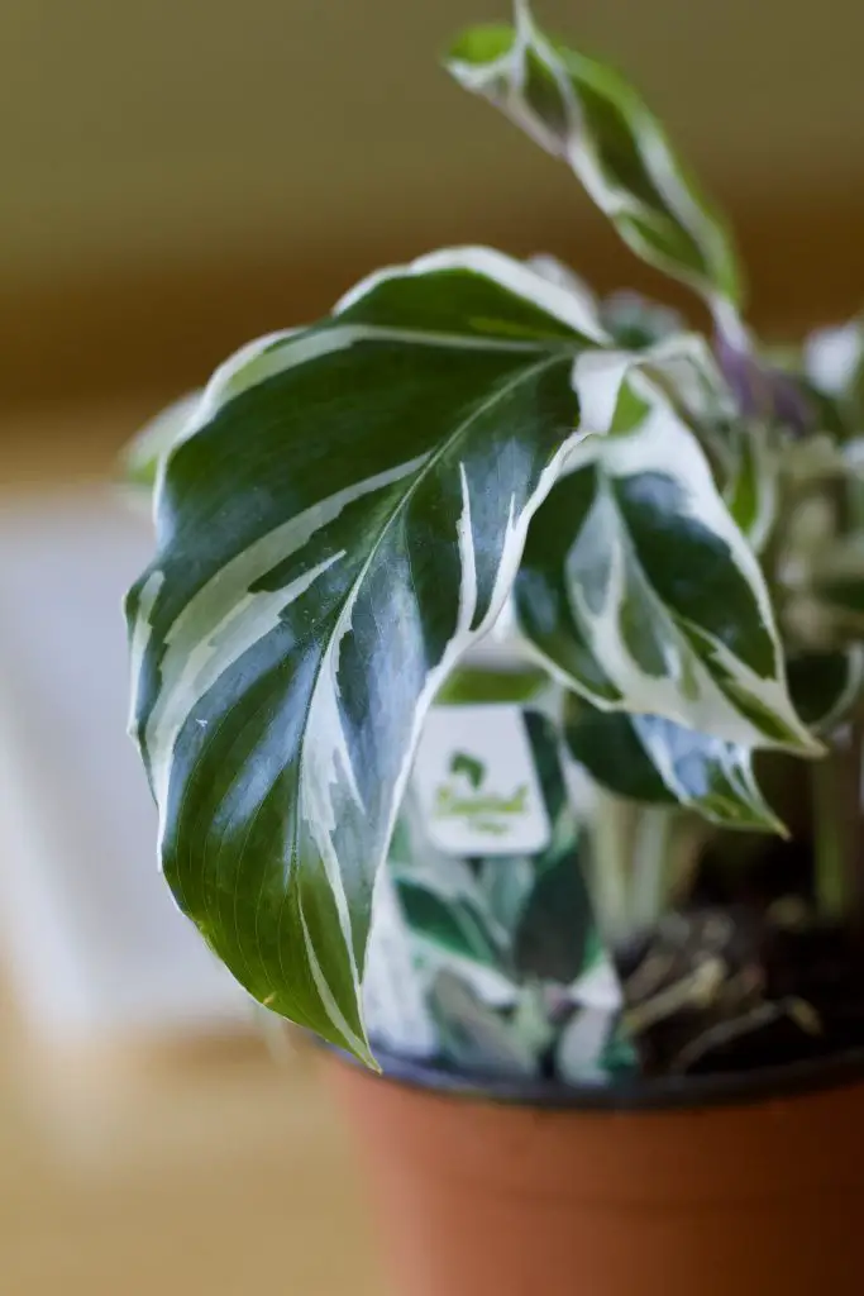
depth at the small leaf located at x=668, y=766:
0.36 metres
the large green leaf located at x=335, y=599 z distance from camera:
0.31 metres
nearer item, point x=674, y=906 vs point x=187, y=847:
point x=187, y=847
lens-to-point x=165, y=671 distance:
0.31 metres
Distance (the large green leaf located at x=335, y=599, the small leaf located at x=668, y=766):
0.08 metres
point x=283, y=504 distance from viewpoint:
0.31 metres
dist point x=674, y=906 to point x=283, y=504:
0.15 metres
